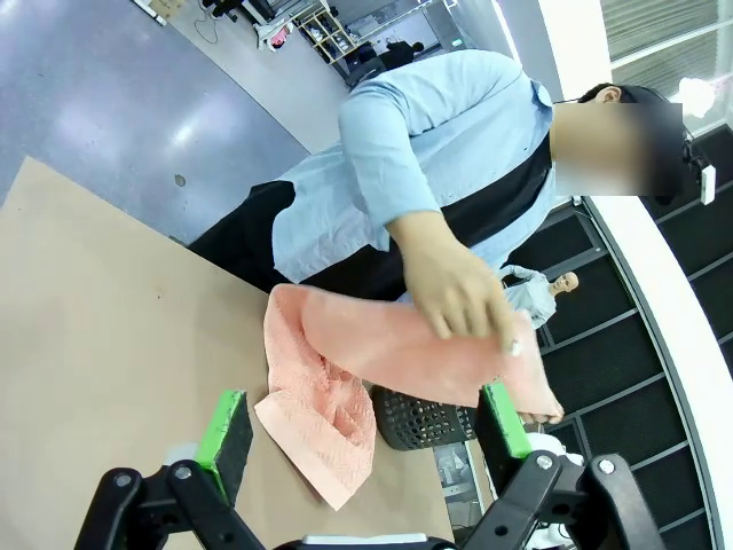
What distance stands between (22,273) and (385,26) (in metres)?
5.153

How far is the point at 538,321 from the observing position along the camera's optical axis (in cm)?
316.4

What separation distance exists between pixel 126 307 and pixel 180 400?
0.457 feet

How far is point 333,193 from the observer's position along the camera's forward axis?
27.55 inches

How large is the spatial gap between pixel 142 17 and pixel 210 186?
1.367m

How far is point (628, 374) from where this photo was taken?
4013 mm

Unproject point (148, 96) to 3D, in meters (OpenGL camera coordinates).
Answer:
(-1.201, 1.027, -1.928)

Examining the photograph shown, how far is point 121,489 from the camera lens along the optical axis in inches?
3.27

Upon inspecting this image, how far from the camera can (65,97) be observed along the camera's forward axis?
1.390 metres

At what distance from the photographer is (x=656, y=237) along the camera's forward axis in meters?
4.331

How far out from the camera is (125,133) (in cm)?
169.1

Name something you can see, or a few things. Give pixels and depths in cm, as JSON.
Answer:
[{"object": "towel", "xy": [326, 390], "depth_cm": 78.5}]

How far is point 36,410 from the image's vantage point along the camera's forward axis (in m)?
0.307

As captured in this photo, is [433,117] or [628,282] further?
[628,282]

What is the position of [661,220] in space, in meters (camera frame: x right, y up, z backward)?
(3.820, 0.792, -4.356)

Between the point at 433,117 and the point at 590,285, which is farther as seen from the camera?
the point at 590,285

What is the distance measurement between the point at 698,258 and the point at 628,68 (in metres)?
2.395

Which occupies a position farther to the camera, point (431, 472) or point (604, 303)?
point (604, 303)
